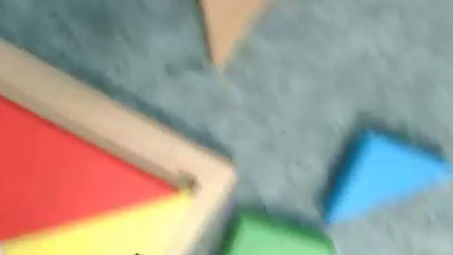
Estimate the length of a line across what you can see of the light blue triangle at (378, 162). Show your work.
Real span ~ 2.6 cm
Edge pixels: (368, 132), (392, 203)
Apparent span = sqrt((392 - 368)**2 + (203 - 132)**2) = 75 px
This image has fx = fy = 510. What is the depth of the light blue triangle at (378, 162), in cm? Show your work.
Distance = focal length * real span / apparent span = 510 * 2.6 / 75 = 17.7 cm
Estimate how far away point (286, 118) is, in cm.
17.7
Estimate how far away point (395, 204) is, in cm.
18.6
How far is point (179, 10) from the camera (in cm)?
16.7
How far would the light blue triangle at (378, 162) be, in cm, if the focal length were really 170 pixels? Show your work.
Distance = focal length * real span / apparent span = 170 * 2.6 / 75 = 5.9 cm
